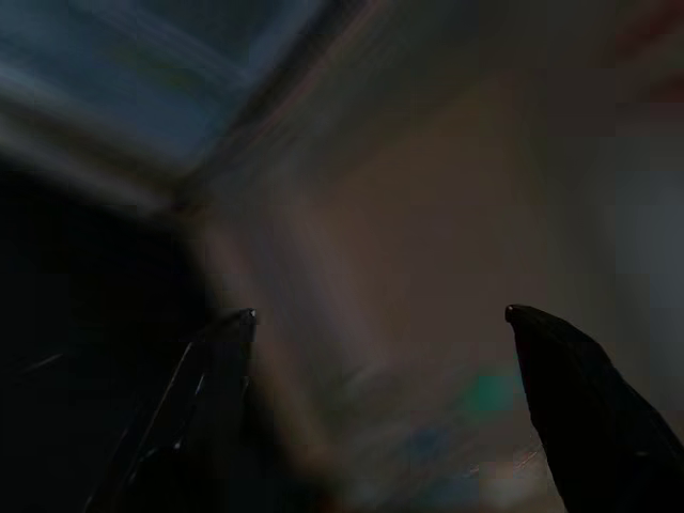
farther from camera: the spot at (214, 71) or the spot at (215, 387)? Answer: The spot at (214, 71), it's more distant.
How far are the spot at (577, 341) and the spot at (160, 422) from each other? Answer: Roughly 77 mm in a straight line.
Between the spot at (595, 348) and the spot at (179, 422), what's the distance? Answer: Just about 77 mm.
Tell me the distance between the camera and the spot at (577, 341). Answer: I'd say 85 mm.
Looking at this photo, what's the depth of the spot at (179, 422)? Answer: I'd say 68 mm.
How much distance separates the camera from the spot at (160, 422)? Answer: The spot at (160, 422) sits about 66 mm away.
